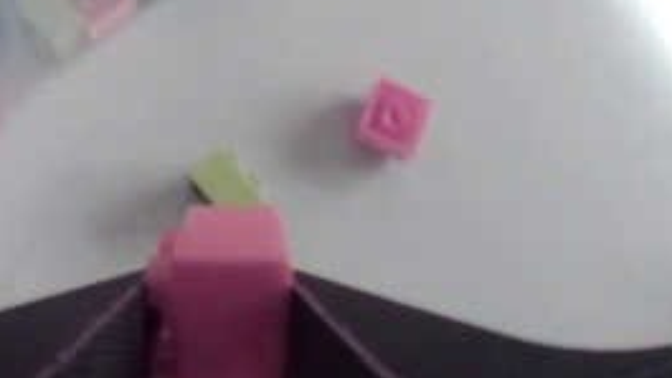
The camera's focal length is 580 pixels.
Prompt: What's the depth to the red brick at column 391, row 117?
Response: 30.0 centimeters

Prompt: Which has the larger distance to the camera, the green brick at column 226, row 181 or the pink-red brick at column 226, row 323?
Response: the green brick

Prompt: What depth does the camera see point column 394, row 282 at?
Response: 30.2 centimeters

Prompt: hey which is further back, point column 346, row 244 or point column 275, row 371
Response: point column 346, row 244

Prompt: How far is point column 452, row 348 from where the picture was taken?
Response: 7.2 centimeters

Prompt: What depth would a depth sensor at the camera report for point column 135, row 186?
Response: 27.4 centimeters

